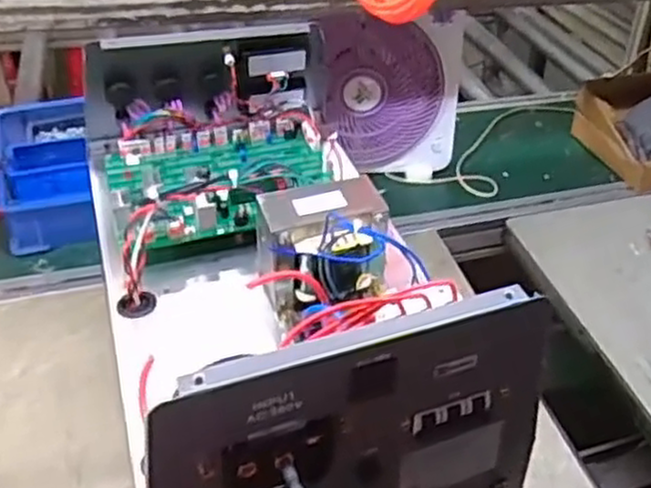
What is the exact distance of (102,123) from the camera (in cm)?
79.0

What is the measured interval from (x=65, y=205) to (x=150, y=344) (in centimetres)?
53.0

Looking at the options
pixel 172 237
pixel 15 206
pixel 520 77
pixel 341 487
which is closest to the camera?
pixel 341 487

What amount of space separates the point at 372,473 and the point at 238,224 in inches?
11.60

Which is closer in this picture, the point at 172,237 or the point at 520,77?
the point at 172,237

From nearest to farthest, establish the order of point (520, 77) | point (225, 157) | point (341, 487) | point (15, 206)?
point (341, 487) < point (225, 157) < point (15, 206) < point (520, 77)

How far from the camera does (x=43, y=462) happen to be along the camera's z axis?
2.627 ft

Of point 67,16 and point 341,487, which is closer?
point 341,487

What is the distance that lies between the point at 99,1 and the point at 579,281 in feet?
2.37

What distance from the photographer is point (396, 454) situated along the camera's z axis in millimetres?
467

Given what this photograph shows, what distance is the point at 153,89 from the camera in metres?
0.76

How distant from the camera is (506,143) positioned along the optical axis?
1315 millimetres

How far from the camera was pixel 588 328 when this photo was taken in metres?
0.94

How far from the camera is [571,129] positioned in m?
1.34

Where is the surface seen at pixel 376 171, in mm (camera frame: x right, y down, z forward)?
(87, -123, 1200)

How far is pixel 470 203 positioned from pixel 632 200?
0.29 metres

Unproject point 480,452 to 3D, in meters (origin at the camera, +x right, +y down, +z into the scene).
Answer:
(0.108, 0.141, 0.499)

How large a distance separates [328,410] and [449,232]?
0.75 m

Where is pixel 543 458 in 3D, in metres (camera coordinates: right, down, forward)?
(0.239, 0.231, 0.783)

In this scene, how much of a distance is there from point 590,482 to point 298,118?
0.50 meters

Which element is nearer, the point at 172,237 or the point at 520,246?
the point at 172,237

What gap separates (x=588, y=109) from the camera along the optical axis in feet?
4.18

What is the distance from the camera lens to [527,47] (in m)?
2.11
